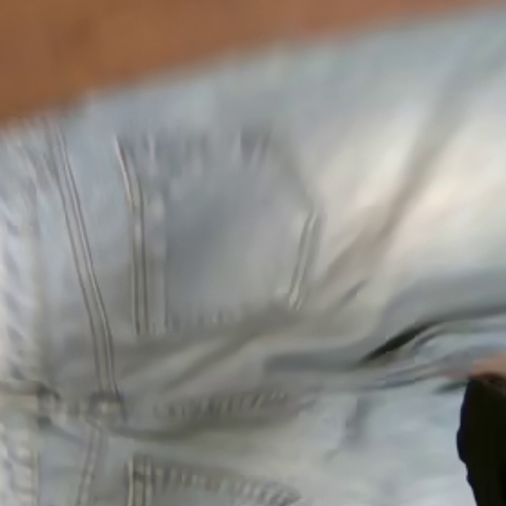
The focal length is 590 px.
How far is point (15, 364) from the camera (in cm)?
40.2
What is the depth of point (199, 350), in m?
0.386
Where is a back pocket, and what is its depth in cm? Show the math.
Location: (224, 217)
Edge pixels: (215, 134), (230, 321)
Span in the image = √((230 − 215)² + (321 − 134)²) = 188 px
True span ≈ 12.5 cm
Distance = focal length × true span / span in the image = 590 × 12.5 / 188 = 39.2 cm
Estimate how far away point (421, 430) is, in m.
0.359
